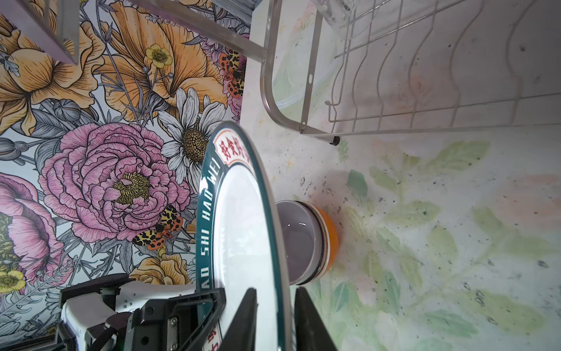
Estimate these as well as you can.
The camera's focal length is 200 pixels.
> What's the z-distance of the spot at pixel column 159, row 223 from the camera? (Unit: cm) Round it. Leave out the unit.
67
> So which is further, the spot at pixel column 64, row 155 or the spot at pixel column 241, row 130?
spot at pixel column 64, row 155
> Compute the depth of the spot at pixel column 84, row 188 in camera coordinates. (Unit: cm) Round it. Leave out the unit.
55
